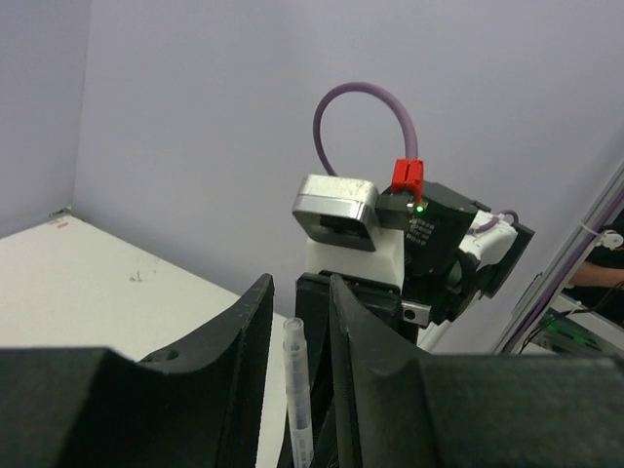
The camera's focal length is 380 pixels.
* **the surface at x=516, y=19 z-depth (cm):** 59.0
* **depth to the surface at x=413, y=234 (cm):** 26.1
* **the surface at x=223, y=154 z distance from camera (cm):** 79.7
